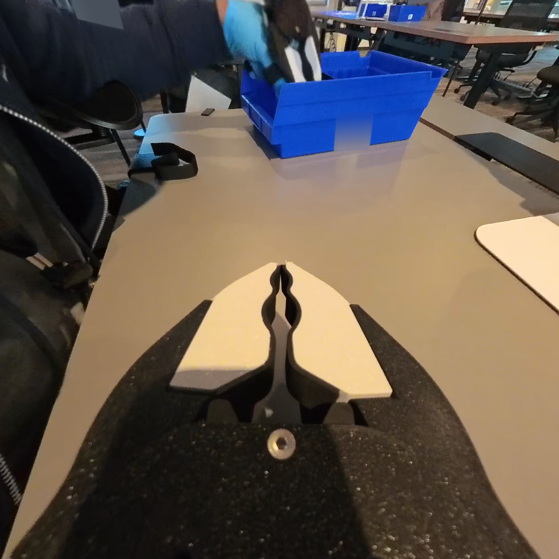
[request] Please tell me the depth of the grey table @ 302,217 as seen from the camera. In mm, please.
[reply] 295 millimetres
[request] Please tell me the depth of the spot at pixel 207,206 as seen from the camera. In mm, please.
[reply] 309 millimetres
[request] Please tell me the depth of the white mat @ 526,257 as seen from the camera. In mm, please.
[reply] 247 millimetres
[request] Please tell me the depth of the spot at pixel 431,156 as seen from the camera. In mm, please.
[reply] 404 millimetres
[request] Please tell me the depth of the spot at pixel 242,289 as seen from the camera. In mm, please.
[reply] 103 millimetres
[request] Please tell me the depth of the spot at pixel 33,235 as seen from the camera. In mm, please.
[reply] 188 millimetres
